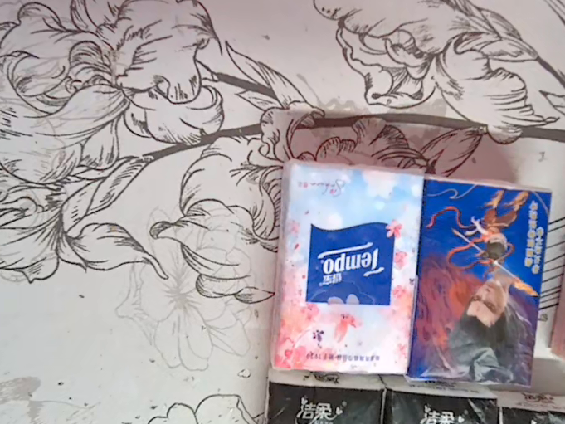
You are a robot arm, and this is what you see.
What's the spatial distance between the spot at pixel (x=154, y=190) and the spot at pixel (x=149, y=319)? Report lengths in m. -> ~0.049 metres
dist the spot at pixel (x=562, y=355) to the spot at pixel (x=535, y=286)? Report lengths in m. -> ~0.044 metres
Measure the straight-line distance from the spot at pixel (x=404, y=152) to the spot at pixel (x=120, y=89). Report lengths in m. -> ~0.118 metres
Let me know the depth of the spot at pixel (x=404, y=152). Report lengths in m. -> ~0.237 metres
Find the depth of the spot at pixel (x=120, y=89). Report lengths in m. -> ~0.226 metres
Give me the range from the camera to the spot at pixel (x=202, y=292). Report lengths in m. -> ~0.233 metres
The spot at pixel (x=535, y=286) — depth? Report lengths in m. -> ~0.213 metres
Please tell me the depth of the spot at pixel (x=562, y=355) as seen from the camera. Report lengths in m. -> ~0.235 metres
